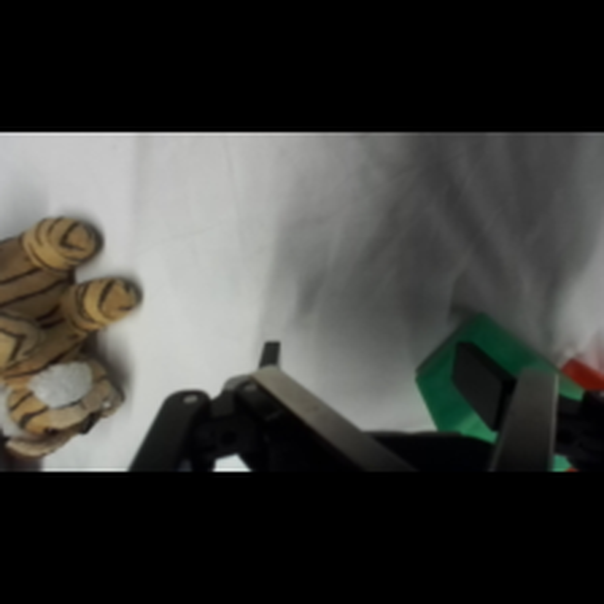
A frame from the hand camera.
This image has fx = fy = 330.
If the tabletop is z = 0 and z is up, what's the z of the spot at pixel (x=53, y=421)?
Approx. 49 millimetres.
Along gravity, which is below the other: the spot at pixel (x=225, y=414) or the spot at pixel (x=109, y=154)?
The spot at pixel (x=109, y=154).
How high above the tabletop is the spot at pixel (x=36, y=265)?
Approx. 18 millimetres.
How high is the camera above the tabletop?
Approx. 196 millimetres.
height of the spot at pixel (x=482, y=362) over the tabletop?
Approx. 70 millimetres.
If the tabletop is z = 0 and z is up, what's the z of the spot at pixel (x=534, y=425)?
Approx. 120 millimetres.
